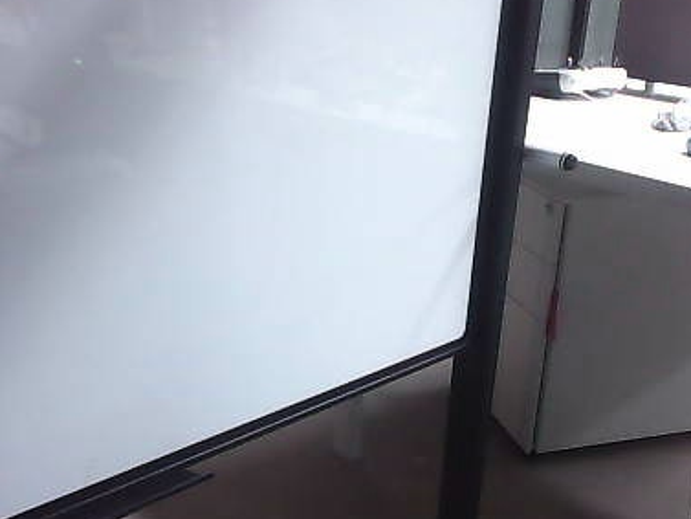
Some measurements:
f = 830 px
Between point (30, 184) and the white cabinet near (616, 327), which is further from where the shot was taken? Answer: the white cabinet near (616, 327)
How far away does point (219, 496) sit from the point where this was shot? Answer: 1.66 metres
Which of the two, point (671, 501) or point (112, 200), is further from the camera? Answer: point (671, 501)
distance camera point (596, 193) Answer: 1.64 metres
How far off is point (671, 334) from whoever took this picture? Answer: 1.82 metres
If you measured straight from the white cabinet near (616, 327) to point (671, 334) with a ruler, what would you get? Answer: 0.15 metres
